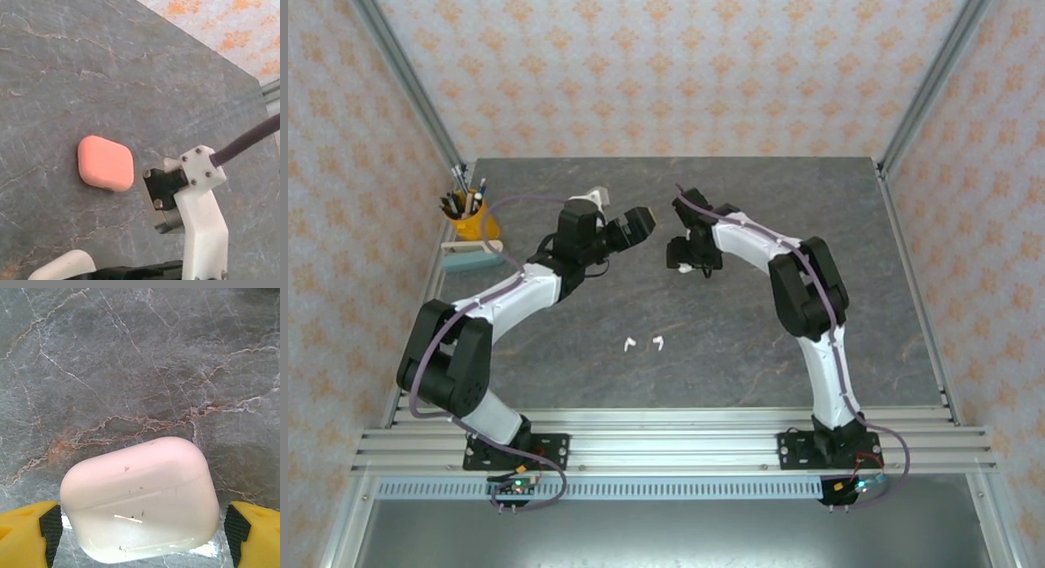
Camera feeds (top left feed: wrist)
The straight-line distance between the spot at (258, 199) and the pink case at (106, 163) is 33 cm.
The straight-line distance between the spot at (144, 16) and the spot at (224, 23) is 15 cm.
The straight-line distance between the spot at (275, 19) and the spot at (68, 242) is 49 cm.
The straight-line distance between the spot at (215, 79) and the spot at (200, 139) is 15 cm.
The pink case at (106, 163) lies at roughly 33 cm from the camera.
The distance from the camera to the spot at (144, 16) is 52 cm.
